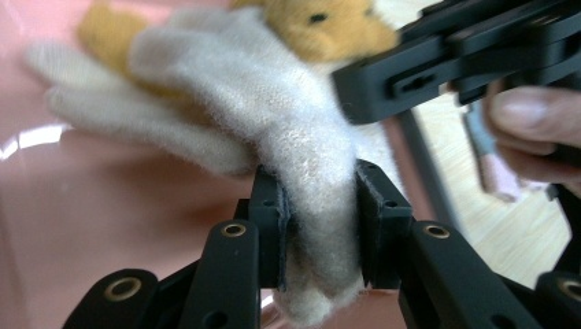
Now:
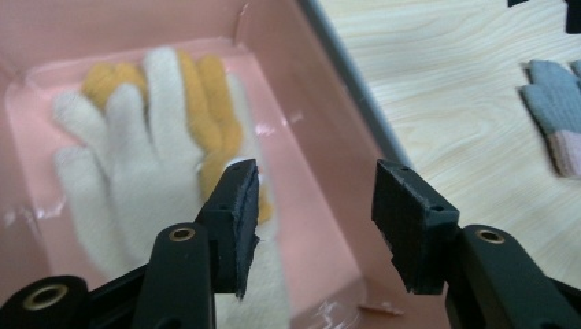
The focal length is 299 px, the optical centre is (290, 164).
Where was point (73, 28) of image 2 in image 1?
out of view
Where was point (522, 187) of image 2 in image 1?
[462, 196]
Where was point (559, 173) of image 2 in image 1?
[485, 189]
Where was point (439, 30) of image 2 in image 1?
hidden
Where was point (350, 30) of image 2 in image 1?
hidden
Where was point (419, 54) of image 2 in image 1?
hidden
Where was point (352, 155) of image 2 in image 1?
hidden
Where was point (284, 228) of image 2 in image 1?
hidden
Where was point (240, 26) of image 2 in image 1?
out of view
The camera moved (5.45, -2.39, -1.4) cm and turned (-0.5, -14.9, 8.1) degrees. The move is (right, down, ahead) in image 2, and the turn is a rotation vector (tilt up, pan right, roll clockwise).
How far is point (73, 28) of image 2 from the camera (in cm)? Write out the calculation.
Match in image 1: out of view, so can't triangulate
Depth by eye ≈ 18.9 cm
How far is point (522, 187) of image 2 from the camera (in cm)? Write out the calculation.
Match in image 1: (462, 196)
Lens distortion: small
Corrected for the turn = (462, 196) rotated by (0.5, 14.9, -8.1) degrees = (590, 164)
Shift in x = 590 - 522 = 68 px
Pixels from centre = 590 - 290 = 300 px
Depth = (focal length * move right - pixels from centre * move ahead) / shift = (299 * 5.45 - 300 * (-1.4)) / 68 = (1629.55 - (-420)) / 68 = 2049.55 / 68 = 30.1 cm
